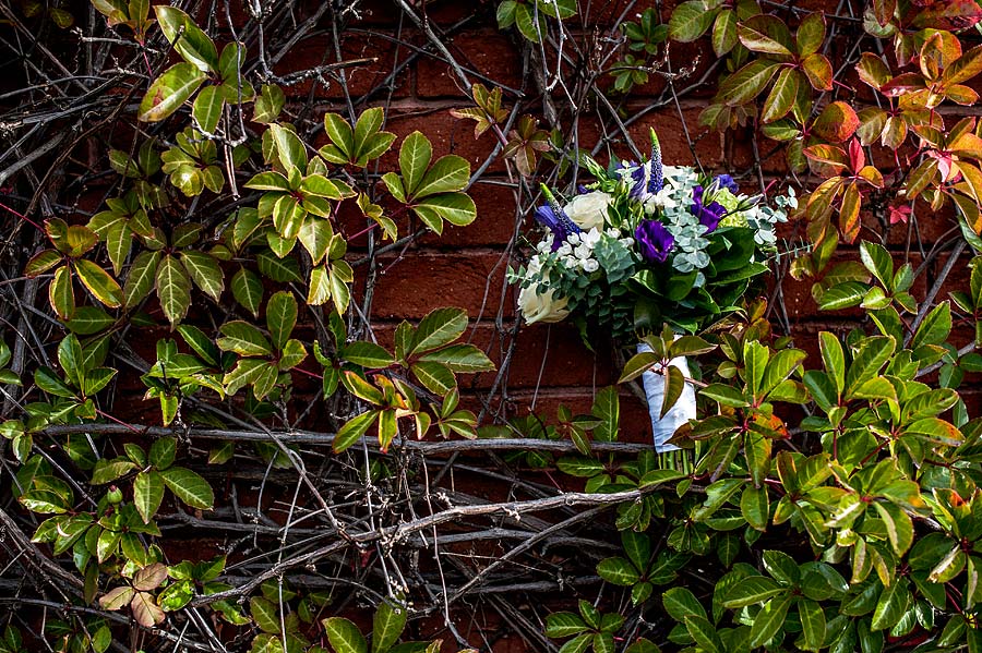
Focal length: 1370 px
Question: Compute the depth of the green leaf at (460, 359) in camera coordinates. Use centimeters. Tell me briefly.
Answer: From the lens, the green leaf at (460, 359) is about 140 centimetres away.

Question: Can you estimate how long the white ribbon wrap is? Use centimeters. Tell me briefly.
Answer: The object referred to as the white ribbon wrap is roughly 11 centimetres long.

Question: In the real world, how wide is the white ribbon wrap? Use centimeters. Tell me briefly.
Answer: For the white ribbon wrap, the width is 5 centimetres.

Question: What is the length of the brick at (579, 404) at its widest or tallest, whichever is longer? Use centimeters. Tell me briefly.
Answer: End to end, the brick at (579, 404) spans about 21 centimetres.

